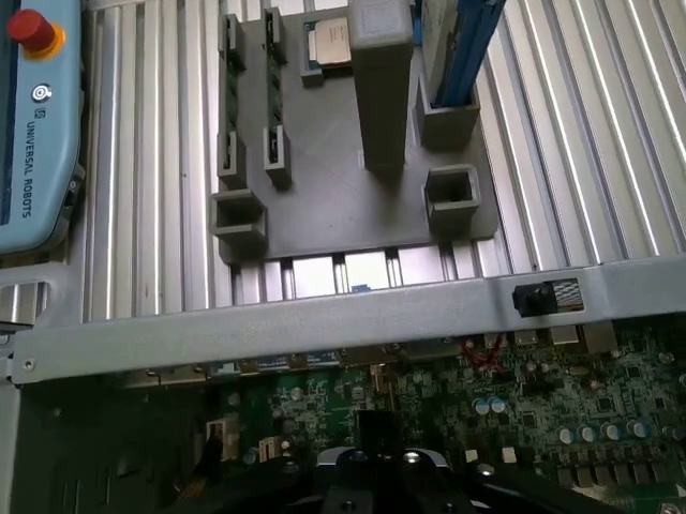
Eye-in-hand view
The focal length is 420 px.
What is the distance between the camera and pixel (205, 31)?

Pixel (205, 31) sits 384 millimetres from the camera.

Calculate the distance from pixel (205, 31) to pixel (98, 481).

The distance separating pixel (205, 31) and pixel (98, 481) is roughly 370 millimetres.

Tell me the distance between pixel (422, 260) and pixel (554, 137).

Between pixel (422, 260) and pixel (554, 137), the distance is 144 millimetres.

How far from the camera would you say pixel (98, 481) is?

Pixel (98, 481) lies at roughly 170 millimetres from the camera.

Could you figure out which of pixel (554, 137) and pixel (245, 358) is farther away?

Seen from the camera, of pixel (554, 137) and pixel (245, 358) the further one is pixel (554, 137).

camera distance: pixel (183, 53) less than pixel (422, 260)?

no

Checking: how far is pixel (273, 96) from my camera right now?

Pixel (273, 96) has a depth from the camera of 331 millimetres.

